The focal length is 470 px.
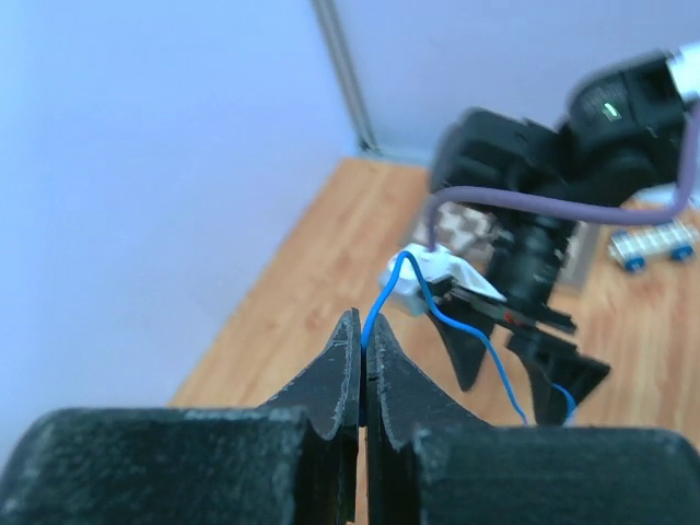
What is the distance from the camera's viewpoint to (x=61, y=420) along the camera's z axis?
35 mm

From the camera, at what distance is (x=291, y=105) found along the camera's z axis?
822 millimetres

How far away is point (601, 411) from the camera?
55.0cm

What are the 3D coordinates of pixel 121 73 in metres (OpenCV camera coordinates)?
(-0.268, -0.222, 0.566)

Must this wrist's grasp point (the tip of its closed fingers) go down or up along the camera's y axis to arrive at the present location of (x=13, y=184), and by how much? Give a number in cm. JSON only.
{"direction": "up", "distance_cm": 9.9}

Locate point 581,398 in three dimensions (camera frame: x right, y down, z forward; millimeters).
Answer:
(175, 103, 349)

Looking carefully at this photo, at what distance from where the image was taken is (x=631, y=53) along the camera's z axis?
2.107 ft

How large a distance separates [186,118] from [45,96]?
17.9cm

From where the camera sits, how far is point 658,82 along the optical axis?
27.8 cm

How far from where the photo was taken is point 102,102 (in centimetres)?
55.4

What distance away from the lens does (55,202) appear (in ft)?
1.759

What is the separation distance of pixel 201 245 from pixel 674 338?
26.10 inches

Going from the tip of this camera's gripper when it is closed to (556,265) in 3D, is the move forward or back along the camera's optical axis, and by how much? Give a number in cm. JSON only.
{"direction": "forward", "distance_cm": 20.2}

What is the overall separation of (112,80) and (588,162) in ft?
1.718

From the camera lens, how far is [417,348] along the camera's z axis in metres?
0.674

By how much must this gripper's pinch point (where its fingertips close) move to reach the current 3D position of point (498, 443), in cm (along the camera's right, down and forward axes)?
(0.6, -0.6, -11.7)

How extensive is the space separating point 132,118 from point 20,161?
13.8 cm

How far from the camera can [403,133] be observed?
0.975 meters

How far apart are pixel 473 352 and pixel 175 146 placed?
477mm

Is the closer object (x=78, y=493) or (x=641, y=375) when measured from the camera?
(x=78, y=493)

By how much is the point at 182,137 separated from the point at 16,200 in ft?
0.722

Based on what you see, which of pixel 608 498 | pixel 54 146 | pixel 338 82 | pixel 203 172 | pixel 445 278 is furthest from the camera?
pixel 338 82

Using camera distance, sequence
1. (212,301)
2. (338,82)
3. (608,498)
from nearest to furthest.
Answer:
(608,498) < (212,301) < (338,82)

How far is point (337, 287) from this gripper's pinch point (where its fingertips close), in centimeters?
63.6

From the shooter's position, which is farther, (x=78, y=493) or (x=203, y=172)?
(x=203, y=172)

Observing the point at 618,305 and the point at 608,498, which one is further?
the point at 618,305

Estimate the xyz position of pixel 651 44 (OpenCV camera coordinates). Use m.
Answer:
(0.409, -0.296, 0.621)
